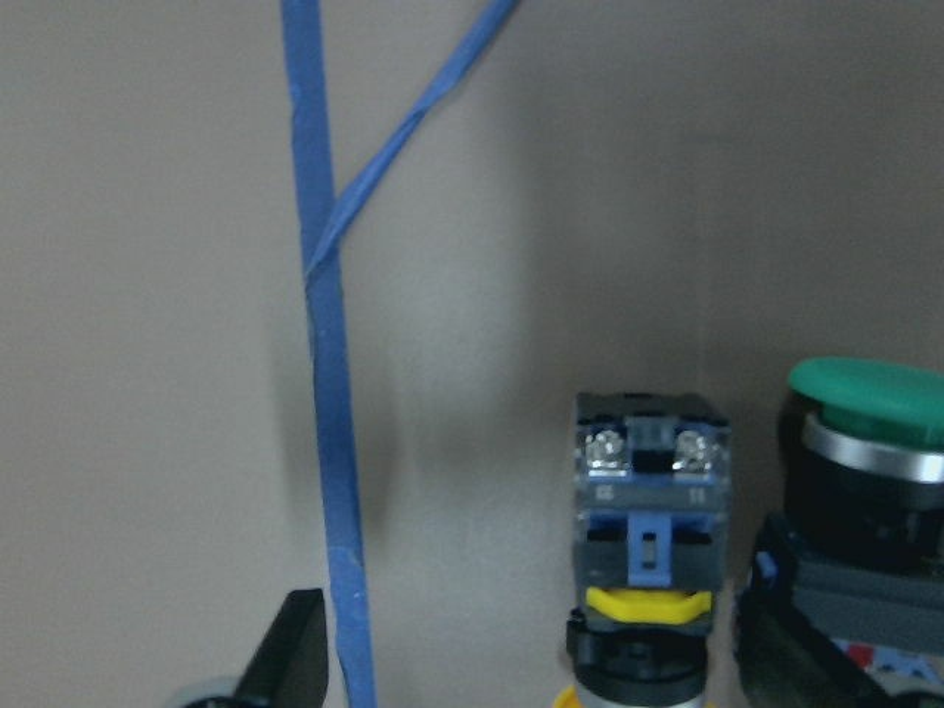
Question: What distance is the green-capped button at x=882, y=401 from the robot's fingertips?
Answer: 0.088 metres.

